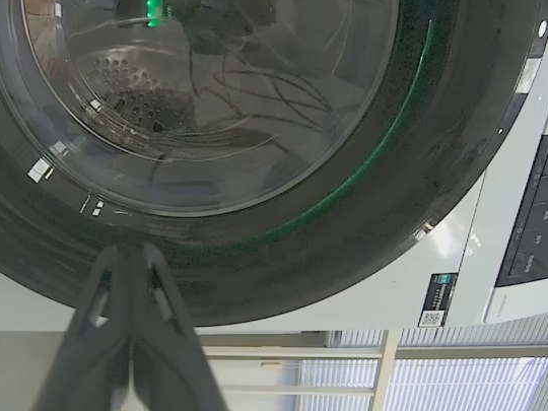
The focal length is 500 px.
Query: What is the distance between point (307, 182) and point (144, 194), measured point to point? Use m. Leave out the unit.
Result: 0.124
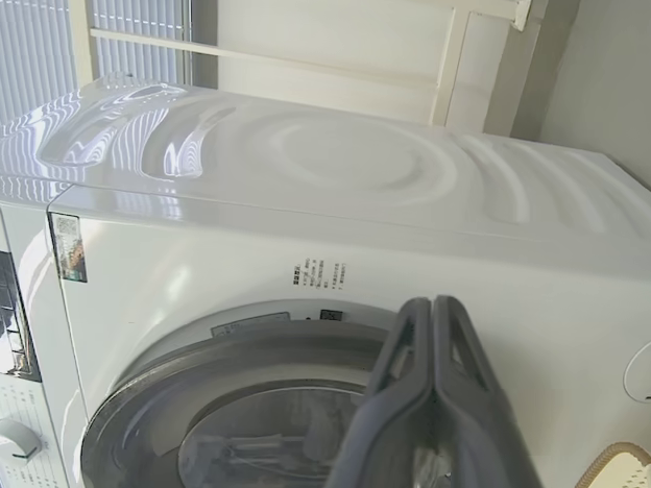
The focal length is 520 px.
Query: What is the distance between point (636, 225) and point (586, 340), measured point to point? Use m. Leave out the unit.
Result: 0.145
